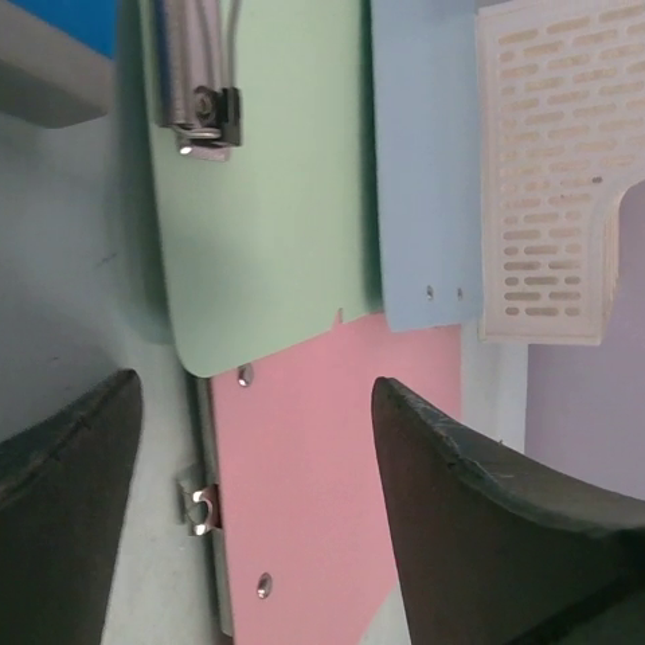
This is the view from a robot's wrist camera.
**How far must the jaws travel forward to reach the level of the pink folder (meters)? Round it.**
around 0.01 m

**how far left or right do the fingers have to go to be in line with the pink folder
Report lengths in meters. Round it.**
0.02 m to the right

